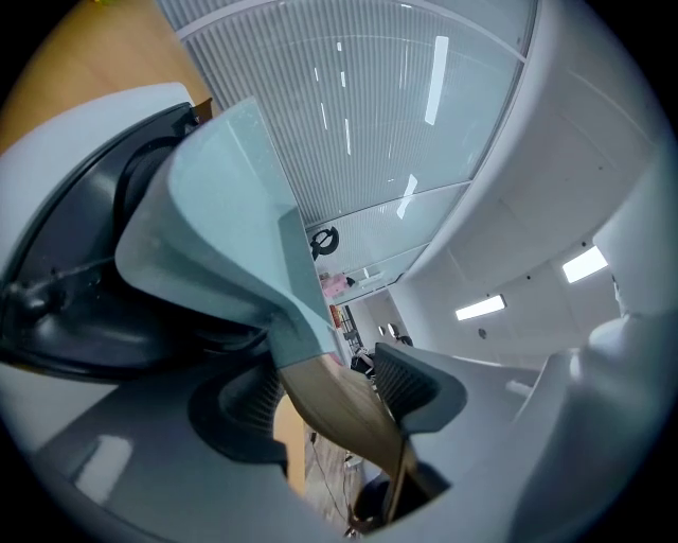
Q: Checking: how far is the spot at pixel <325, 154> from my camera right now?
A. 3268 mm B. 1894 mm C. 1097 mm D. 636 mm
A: D.
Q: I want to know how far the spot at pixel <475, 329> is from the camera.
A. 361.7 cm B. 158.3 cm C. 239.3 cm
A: C.
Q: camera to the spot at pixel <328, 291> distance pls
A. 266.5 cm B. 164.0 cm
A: B.
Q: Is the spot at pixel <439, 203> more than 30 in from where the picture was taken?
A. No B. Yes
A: B.
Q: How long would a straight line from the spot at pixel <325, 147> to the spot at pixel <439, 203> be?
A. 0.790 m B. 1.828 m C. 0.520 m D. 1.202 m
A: D.
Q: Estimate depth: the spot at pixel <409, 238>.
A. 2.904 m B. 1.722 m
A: B.
